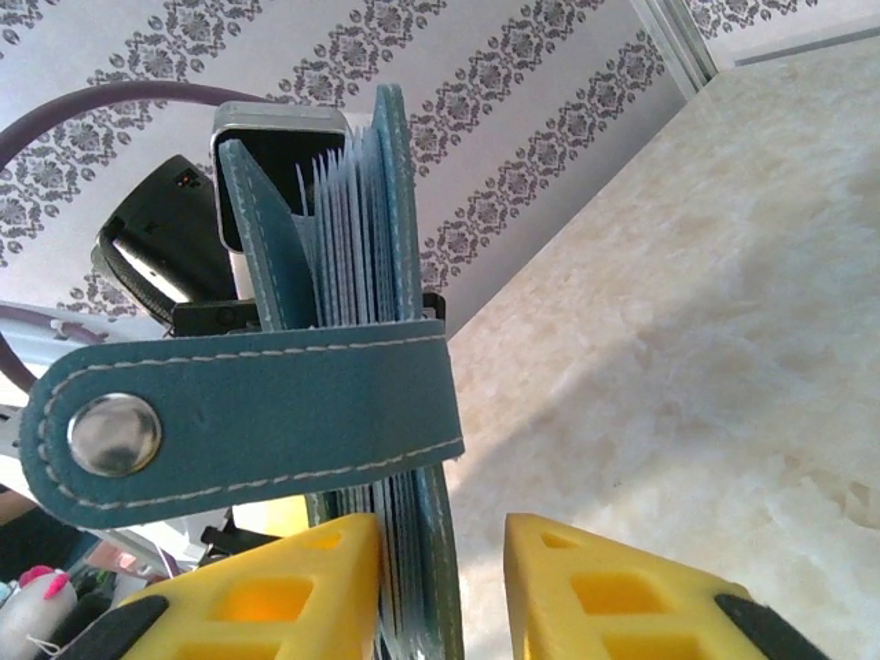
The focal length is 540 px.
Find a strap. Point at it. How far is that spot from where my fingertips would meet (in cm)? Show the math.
Where the fingertips would meet: at (443, 540), depth ~ 9.3 cm
Strap: at (257, 418), depth ~ 7.1 cm
Ahead = object depth - fingertip depth = 7.1 - 9.3 = -2.2 cm
Right of the fingertips ~ -2.5 cm
Down from the fingertips ~ -2.4 cm
Straight-line distance = sqrt(ahead**2 + right**2 + down**2) = sqrt((-2.2)**2 + (-2.5)**2 + (-2.4)**2) = 4.1 cm
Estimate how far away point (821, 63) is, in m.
0.574
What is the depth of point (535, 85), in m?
0.738
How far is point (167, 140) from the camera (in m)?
0.632
